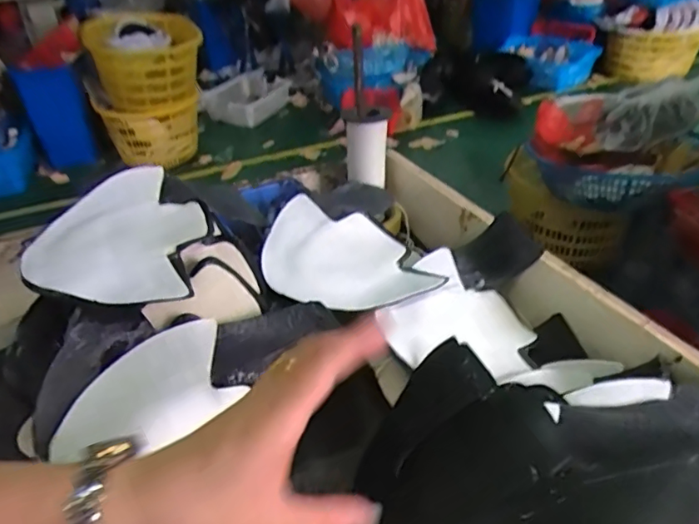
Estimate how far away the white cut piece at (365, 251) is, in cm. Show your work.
Edge pixels: (272, 224), (446, 282)
Physical span: about 16.9 cm
Apparent span = sqrt((446 - 272)^2 + (282 - 224)^2) = 183 px
Focal length: about 560 px
Distance = focal length * physical span / apparent span = 560 * 16.9 / 183 = 51.7 cm
